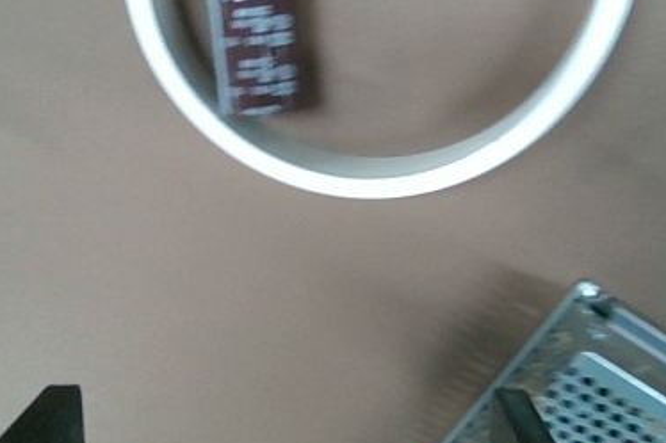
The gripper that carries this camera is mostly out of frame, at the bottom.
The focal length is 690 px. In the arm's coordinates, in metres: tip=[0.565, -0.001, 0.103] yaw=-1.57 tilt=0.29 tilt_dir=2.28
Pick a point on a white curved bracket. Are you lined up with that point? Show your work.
White curved bracket: at (307, 166)
Going straight down, the gripper lands at: (365, 250)
Gap right in the picture ≈ -0.017 m
Gap up in the picture ≈ 0.039 m
Picture right, in the arm's axes = (cos(yaw), sin(yaw)) = (cos(-1.57), sin(-1.57)) = (0.001, -1.000)
Picture up, in the arm's axes = (-sin(yaw), cos(yaw)) = (1.000, 0.001)
Move = gap right * picture right + gap up * picture up = -0.017 * (0.001, -1.000) + 0.039 * (1.000, 0.001) = (0.039, 0.017) m
Goal = tip + move = (0.565, -0.001) + (0.039, 0.017) = (0.604, 0.016) m
Length of the move = sqrt(0.039^2 + 0.017^2) = 0.043 m
Lined up (within 0.02 m)? 0.043 >= 0.02, so no
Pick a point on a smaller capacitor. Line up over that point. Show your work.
Smaller capacitor: at (250, 4)
Going straight down, the gripper lands at: (365, 250)
Gap right in the picture ≈ -0.032 m
Gap up in the picture ≈ 0.094 m
Picture right, in the arm's axes = (cos(yaw), sin(yaw)) = (cos(-1.57), sin(-1.57)) = (0.001, -1.000)
Picture up, in the arm's axes = (-sin(yaw), cos(yaw)) = (1.000, 0.001)
Move = gap right * picture right + gap up * picture up = -0.032 * (0.001, -1.000) + 0.094 * (1.000, 0.001) = (0.094, 0.032) m
Goal = tip + move = (0.565, -0.001) + (0.094, 0.032) = (0.659, 0.031) m
Length of the move = sqrt(0.094^2 + 0.032^2) = 0.099 m
Lined up already (within 0.02 m)? 0.099 >= 0.02, so no
